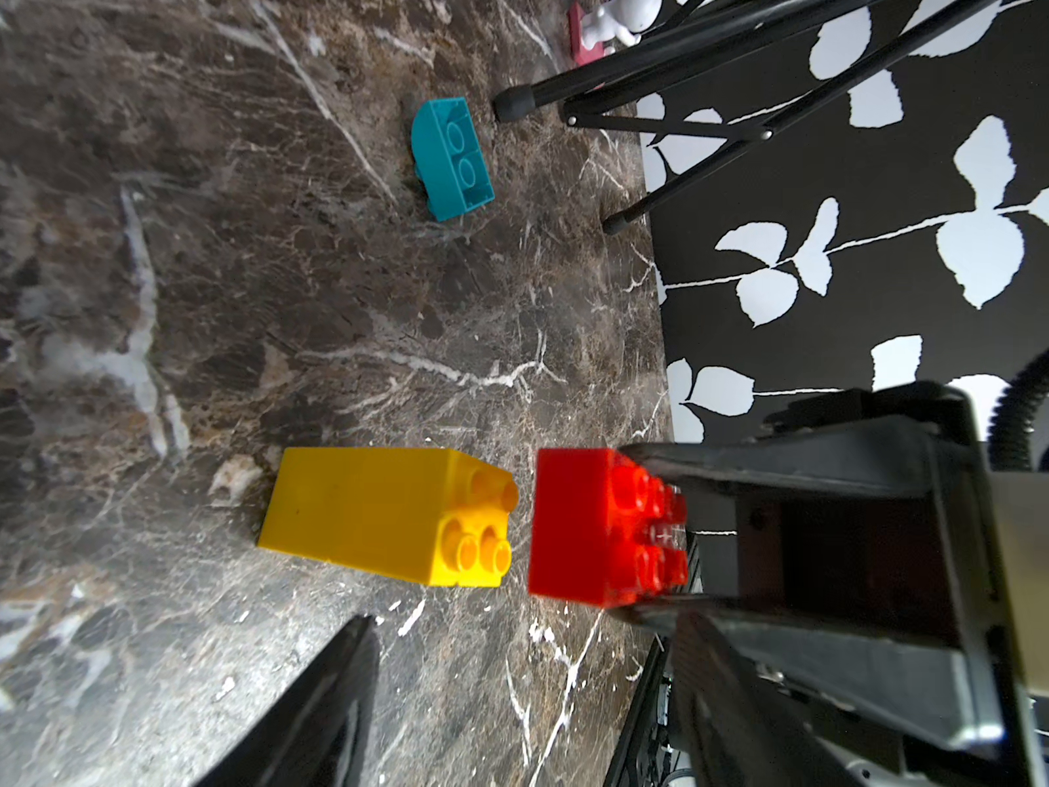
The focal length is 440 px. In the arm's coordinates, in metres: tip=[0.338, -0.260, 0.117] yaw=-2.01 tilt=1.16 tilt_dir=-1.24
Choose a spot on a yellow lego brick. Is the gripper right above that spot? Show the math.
Yellow lego brick: pixel (393, 512)
Going straight down, the gripper lands at: (262, 583)
Offset right in the image ≈ -0.002 m
Offset up in the image ≈ 0.022 m
Image right, in the arm's axes = (cos(yaw), sin(yaw)) = (cos(-2.01), sin(-2.01)) = (-0.425, -0.905)
Image up, in the arm's axes = (-sin(yaw), cos(yaw)) = (0.905, -0.425)
Move = offset right * image right + offset up * image up = -0.002 * (-0.425, -0.905) + 0.022 * (0.905, -0.425) = (0.021, -0.008) m
Goal = tip + move = (0.338, -0.260) + (0.021, -0.008) = (0.359, -0.268) m
Distance to move = sqrt(0.021^2 + (-0.008)^2) = 0.022 m
Lined up (within 0.02 m)? 0.022 >= 0.02, so no
